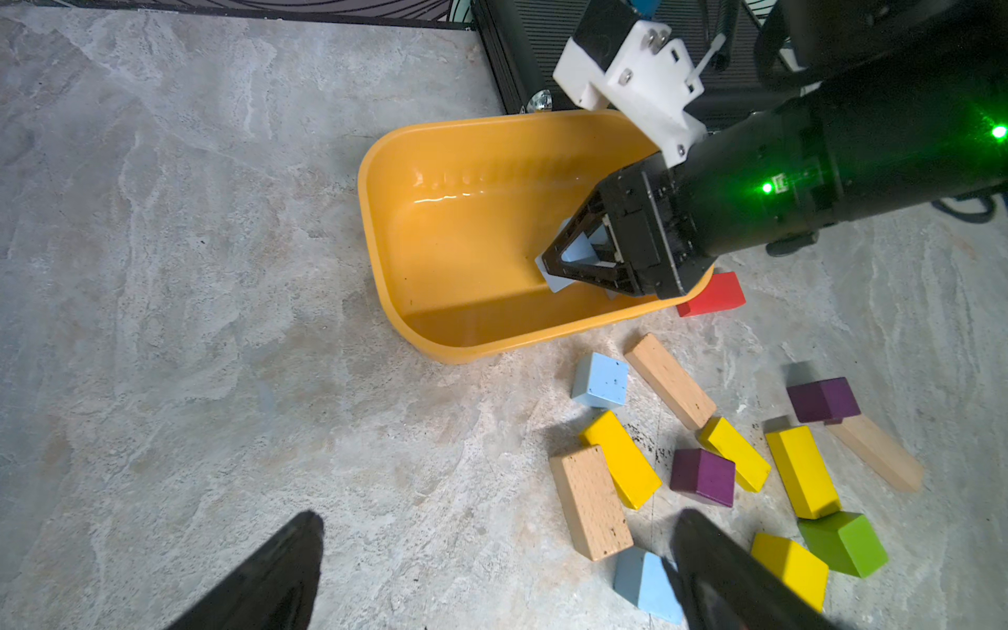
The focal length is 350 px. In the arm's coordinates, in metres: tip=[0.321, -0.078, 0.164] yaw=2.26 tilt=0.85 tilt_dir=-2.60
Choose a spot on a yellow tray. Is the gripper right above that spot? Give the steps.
Yellow tray: pixel (470, 191)
Where the gripper would land: (459, 488)
Offset right in the image ≈ 0.001 m
Offset up in the image ≈ 0.225 m
Image right, in the arm's axes = (cos(yaw), sin(yaw)) = (cos(2.26), sin(2.26)) = (-0.636, 0.772)
Image up, in the arm's axes = (-sin(yaw), cos(yaw)) = (-0.772, -0.636)
Move = offset right × image right + offset up × image up = 0.001 × (-0.636, 0.772) + 0.225 × (-0.772, -0.636) = (-0.174, -0.142) m
Goal = tip + move = (0.321, -0.078) + (-0.174, -0.142) = (0.147, -0.220) m
Distance to move = √((-0.174)² + (-0.142)²) = 0.225 m
Lined up (within 0.02 m)? 0.225 ≥ 0.02, so no
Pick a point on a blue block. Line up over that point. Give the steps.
Blue block: pixel (642, 583)
Where the gripper would land: (459, 488)
Offset right in the image ≈ 0.111 m
Offset up in the image ≈ -0.049 m
Image right, in the arm's axes = (cos(yaw), sin(yaw)) = (cos(2.26), sin(2.26)) = (-0.636, 0.772)
Image up, in the arm's axes = (-sin(yaw), cos(yaw)) = (-0.772, -0.636)
Move = offset right × image right + offset up × image up = 0.111 × (-0.636, 0.772) + (-0.049) × (-0.772, -0.636) = (-0.033, 0.117) m
Goal = tip + move = (0.321, -0.078) + (-0.033, 0.117) = (0.288, 0.039) m
Distance to move = √((-0.033)² + 0.117²) = 0.122 m
Already lined up (within 0.02 m)? 0.122 ≥ 0.02, so no
